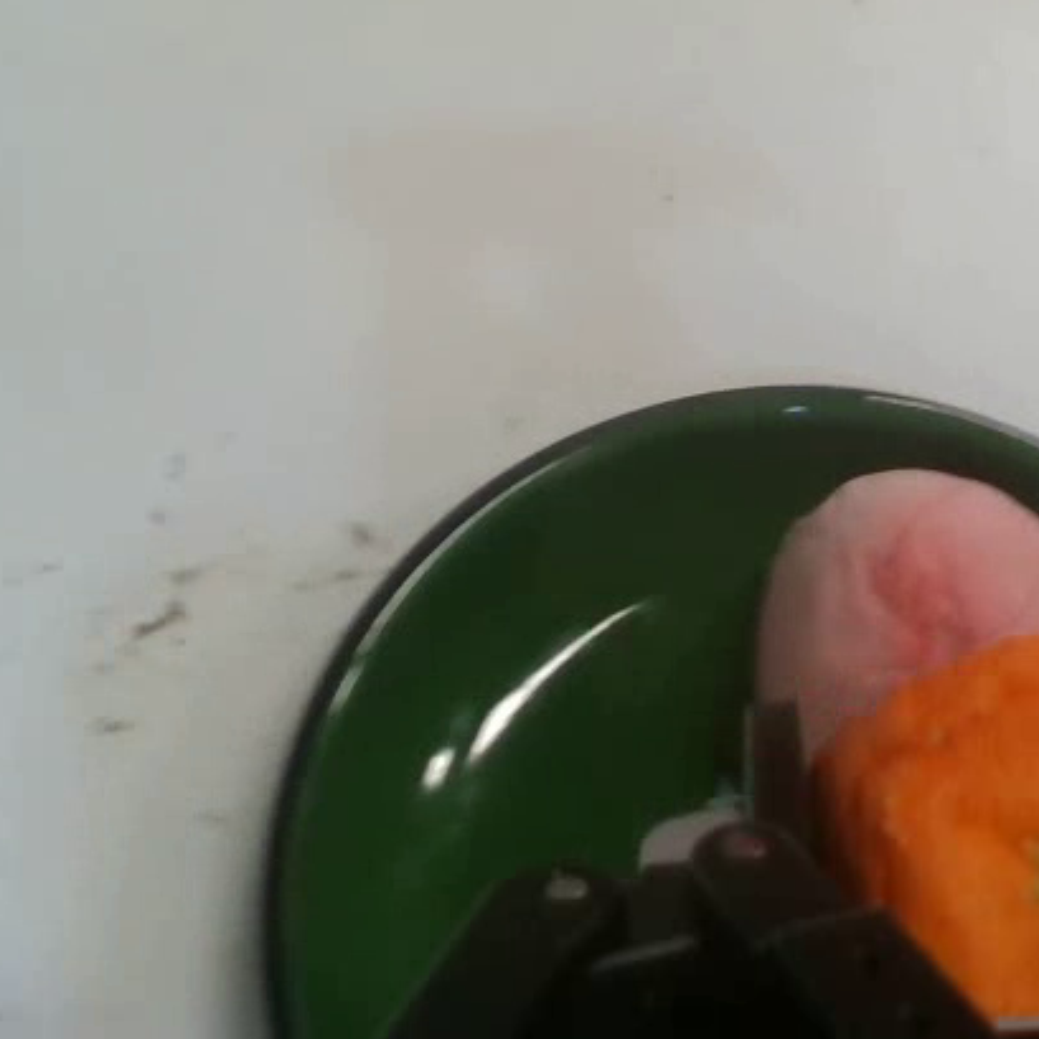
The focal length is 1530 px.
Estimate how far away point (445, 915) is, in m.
0.32
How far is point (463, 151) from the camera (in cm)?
42.3
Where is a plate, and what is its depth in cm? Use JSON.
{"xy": [539, 694], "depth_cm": 34.4}
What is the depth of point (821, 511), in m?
0.32
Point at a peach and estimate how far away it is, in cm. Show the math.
Pixel: (915, 593)
Edge pixels: (758, 651), (1038, 518)
Apparent size = √((1038 - 758)² + (651 - 518)²) = 310 px
True size ≈ 6.4 cm
Distance = focal length · true size / apparent size = 1530 · 6.4 / 310 = 31.6 cm
